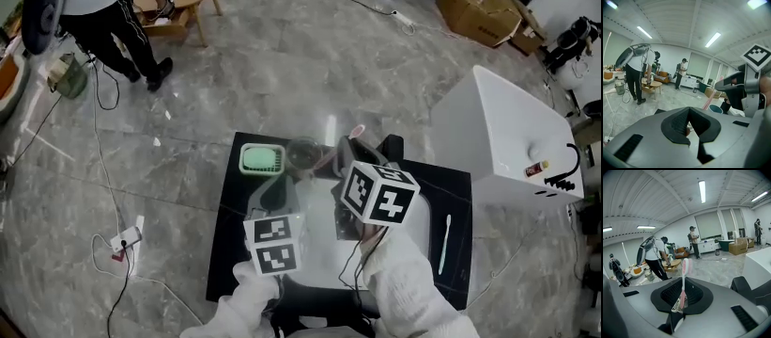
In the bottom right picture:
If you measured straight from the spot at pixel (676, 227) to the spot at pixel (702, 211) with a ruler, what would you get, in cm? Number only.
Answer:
207.7
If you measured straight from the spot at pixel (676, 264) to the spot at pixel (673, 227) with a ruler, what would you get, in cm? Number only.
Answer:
294.0
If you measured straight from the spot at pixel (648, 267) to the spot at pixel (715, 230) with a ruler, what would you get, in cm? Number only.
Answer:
511.8
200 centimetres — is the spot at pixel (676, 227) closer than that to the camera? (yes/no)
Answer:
No
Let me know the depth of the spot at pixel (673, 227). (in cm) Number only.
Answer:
330.0
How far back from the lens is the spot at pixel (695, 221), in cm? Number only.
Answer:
286.4
